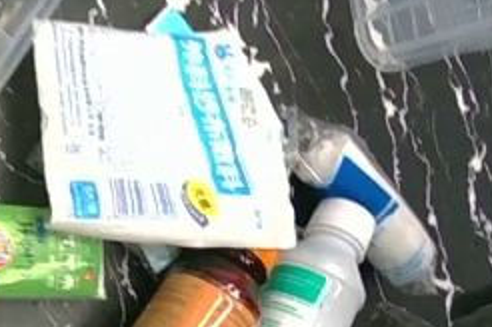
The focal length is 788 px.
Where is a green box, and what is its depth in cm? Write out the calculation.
Position in the image: (21, 248)
Opposite edges: (23, 206), (23, 300)
Span in the image = 300 − 206 = 94 px
Physical span ≈ 3.4 cm
Depth = focal length × physical span / span in the image = 788 × 3.4 / 94 = 28.5 cm
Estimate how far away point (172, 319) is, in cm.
30.1
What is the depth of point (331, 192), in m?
0.365
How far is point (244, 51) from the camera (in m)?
0.377
